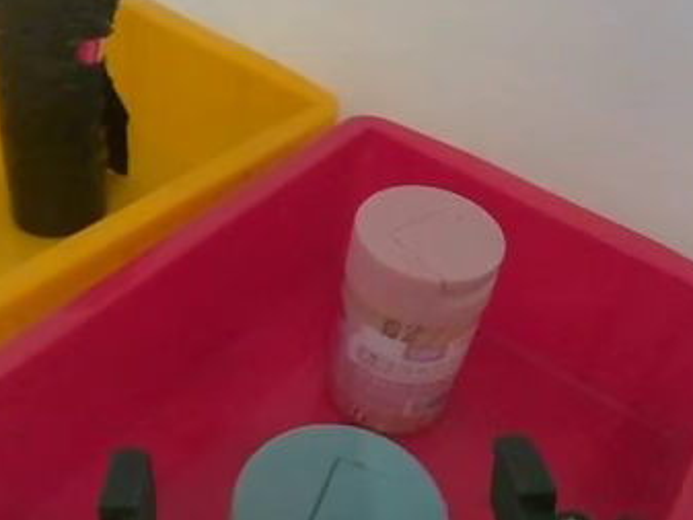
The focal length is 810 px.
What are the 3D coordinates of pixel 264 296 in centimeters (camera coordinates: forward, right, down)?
(31.8, -3.3, 1.5)

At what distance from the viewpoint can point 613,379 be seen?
319 mm

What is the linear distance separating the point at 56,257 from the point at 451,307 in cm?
12.3

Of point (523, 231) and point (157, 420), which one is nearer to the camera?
point (157, 420)

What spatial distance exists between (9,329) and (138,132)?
0.644 feet

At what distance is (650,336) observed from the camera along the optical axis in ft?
0.989

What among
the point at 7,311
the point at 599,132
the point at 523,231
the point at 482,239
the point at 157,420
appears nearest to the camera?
the point at 7,311

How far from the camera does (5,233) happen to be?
350 mm

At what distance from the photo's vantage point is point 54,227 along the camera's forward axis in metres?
0.348

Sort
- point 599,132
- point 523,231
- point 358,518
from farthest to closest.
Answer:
point 599,132, point 523,231, point 358,518

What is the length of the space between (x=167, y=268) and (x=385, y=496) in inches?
4.30

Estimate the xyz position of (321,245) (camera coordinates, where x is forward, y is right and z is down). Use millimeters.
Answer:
(340, -11, -6)

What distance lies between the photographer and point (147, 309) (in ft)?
0.832

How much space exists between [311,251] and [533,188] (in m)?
0.091

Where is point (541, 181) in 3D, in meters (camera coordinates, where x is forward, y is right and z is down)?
(0.416, 0.098, -0.039)

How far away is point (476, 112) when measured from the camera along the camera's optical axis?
419 millimetres

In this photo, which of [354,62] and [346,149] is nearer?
[346,149]

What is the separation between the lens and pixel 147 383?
27.4 centimetres

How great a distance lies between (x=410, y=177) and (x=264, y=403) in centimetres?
10.7

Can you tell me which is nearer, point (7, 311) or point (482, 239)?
point (7, 311)

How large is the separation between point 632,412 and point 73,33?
255 millimetres

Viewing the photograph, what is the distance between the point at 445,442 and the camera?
0.299 m

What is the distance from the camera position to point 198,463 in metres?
0.276
